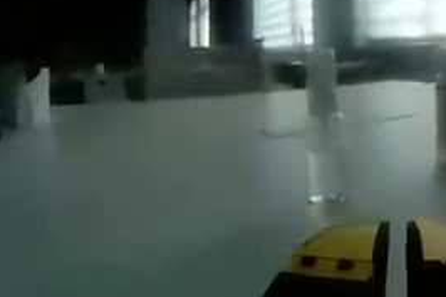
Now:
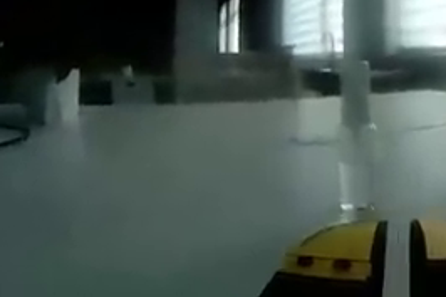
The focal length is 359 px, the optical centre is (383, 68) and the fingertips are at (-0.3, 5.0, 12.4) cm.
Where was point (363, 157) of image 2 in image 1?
[330, 146]
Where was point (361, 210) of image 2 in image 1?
[330, 201]
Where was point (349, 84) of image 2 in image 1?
[315, 74]
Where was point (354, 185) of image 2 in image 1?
[323, 174]
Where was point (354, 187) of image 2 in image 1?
[323, 176]
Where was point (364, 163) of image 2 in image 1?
[332, 152]
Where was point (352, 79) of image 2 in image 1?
[319, 70]
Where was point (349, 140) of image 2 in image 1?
[316, 129]
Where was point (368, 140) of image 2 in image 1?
[335, 129]
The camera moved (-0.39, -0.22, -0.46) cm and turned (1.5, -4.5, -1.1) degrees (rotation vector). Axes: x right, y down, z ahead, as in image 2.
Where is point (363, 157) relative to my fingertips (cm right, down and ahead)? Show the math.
In image 1: (330, 146)
Lens distortion: small
Corrected for the turn = (330, 146) rotated by (-1.5, 4.5, 1.1) degrees = (357, 154)
Disparity in x = 357 - 363 = -6 px, too small to triangulate
Estimated depth: about 27.9 cm
Right of the camera = (x - centre x) * depth / focal length = (363 - 383) * 27.9 / 359 = -1.6 cm
Down from the camera = (y - centre y) * depth / focal length = (157 - 68) * 27.9 / 359 = 6.9 cm
Offset = (right, down, depth) - fingertips = (-1.6, 6.9, 27.9) - (-0.3, 5.0, 12.4) = (-1.3, 1.9, 15.5) cm
Between the fingers? no
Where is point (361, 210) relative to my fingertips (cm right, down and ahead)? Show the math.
In image 1: (330, 201)
Lens distortion: small
Corrected for the turn = (330, 201) rotated by (-1.5, 4.5, 1.1) degrees = (356, 210)
Disparity in x = 356 - 361 = -5 px, too small to triangulate
Estimated depth: about 27.8 cm
Right of the camera: about -1.8 cm
Down from the camera: about 11.6 cm
Offset = (right, down, depth) - fingertips = (-1.8, 11.6, 27.8) - (-0.3, 5.0, 12.4) = (-1.5, 6.6, 15.4) cm
Between the fingers? no
